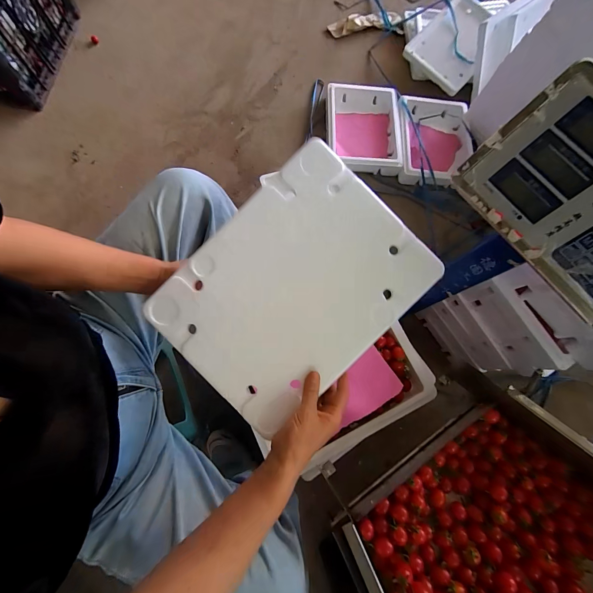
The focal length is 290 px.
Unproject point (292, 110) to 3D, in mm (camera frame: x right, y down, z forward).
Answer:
(-14, -721, 1119)

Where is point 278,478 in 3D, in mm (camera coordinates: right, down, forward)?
(-20, 210, 333)

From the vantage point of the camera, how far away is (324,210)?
40.7 cm

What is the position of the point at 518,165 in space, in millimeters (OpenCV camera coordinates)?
(248, -146, 322)

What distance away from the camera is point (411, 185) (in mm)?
1033

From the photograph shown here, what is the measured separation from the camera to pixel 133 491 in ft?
1.347

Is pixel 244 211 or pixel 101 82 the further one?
pixel 101 82

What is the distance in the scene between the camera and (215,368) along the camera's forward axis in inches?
15.81

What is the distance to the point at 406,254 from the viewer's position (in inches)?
15.83

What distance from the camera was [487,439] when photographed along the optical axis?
475 millimetres

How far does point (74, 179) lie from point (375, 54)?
1.237 m

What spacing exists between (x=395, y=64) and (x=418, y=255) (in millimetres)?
1190

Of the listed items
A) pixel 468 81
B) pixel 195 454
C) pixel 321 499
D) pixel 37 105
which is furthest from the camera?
pixel 468 81

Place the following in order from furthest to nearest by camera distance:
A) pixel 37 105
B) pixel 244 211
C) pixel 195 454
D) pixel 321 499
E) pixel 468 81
pixel 468 81
pixel 37 105
pixel 321 499
pixel 195 454
pixel 244 211

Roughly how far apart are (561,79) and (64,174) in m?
1.223

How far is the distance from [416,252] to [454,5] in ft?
4.384

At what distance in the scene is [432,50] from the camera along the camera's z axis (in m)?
1.102

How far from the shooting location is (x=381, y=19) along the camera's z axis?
1212mm

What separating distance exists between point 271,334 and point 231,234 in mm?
152

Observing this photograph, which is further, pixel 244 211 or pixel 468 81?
pixel 468 81

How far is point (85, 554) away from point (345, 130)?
4.215 ft

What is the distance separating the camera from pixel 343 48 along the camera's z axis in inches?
47.52

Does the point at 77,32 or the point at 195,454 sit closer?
the point at 195,454
